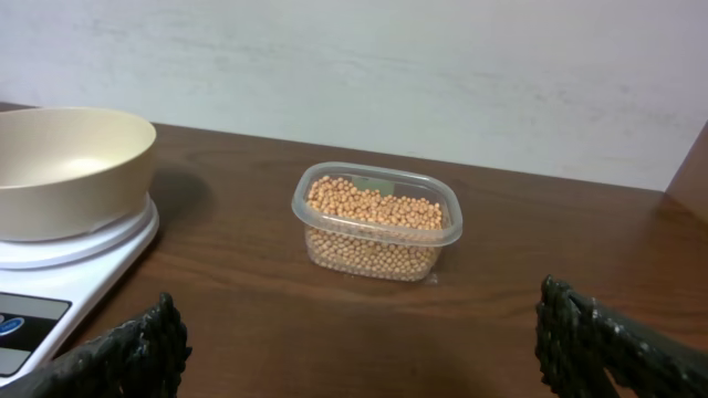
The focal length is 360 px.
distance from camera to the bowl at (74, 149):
0.368 metres
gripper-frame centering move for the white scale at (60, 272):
Left: 0.232 metres, down: 0.100 metres
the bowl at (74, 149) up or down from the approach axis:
Down
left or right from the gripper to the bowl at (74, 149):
Left
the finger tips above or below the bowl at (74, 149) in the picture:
Below
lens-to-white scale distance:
0.282 metres
